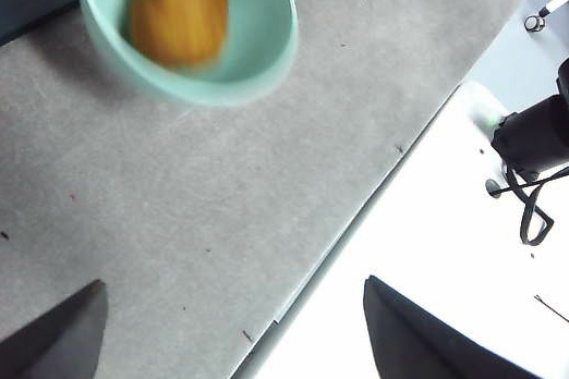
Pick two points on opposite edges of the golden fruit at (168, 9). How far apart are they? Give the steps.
True size ≈ 6.4 cm
Opposite edges: (126, 9), (228, 9)
Size in the image = 228 - 126 = 102 px
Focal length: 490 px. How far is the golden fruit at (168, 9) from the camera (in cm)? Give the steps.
Depth = focal length * true size / size in the image = 490 * 6.4 / 102 = 30.7 cm
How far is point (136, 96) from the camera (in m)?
0.343
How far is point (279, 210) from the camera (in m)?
0.361
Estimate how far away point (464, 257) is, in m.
0.421
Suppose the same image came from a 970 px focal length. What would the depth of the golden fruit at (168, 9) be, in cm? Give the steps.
Depth = focal length * true size / size in the image = 970 * 6.4 / 102 = 60.9 cm
